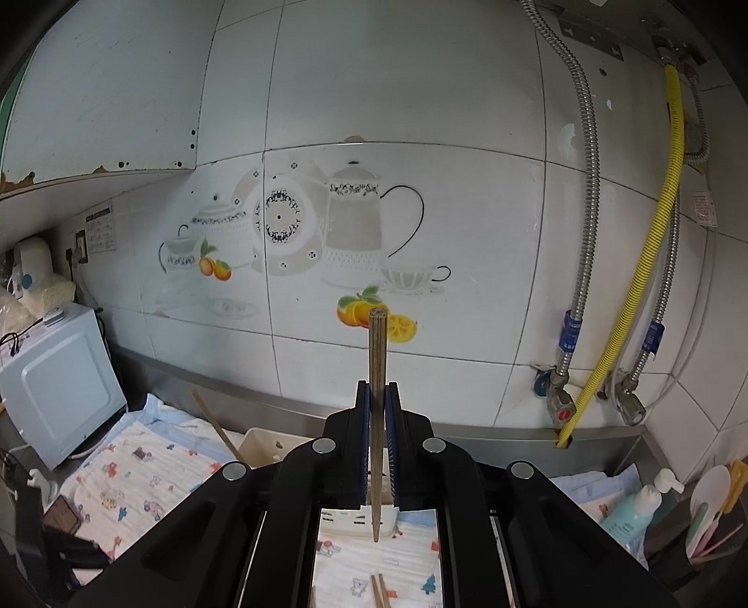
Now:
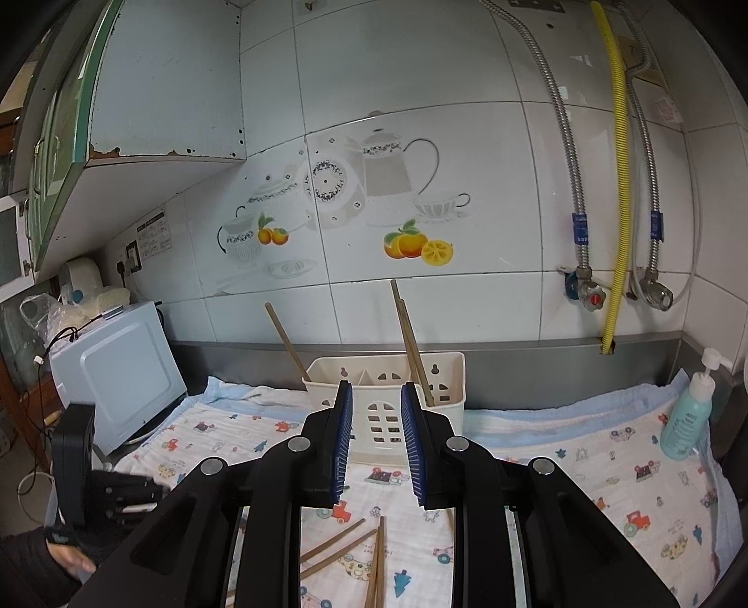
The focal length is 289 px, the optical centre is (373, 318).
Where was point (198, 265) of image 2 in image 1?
[140, 277]
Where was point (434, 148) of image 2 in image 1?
[420, 201]
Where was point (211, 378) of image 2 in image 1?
[150, 395]
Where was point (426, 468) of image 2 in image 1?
on the gripper
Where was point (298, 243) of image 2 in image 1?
[241, 283]
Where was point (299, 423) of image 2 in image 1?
hidden
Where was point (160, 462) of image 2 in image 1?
[102, 488]
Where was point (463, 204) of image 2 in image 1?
[441, 279]
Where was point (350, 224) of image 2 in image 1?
[301, 275]
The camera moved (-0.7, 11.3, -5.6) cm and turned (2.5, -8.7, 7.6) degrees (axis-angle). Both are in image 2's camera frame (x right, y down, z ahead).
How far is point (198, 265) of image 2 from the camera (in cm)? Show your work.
Same point in image 1: (140, 277)
Lens distortion: too large to triangulate
Depth by eye ≈ 53.9 cm
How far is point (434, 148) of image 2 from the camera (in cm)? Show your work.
Same point in image 1: (420, 201)
Lens distortion: too large to triangulate
Depth by eye ≈ 34.2 cm
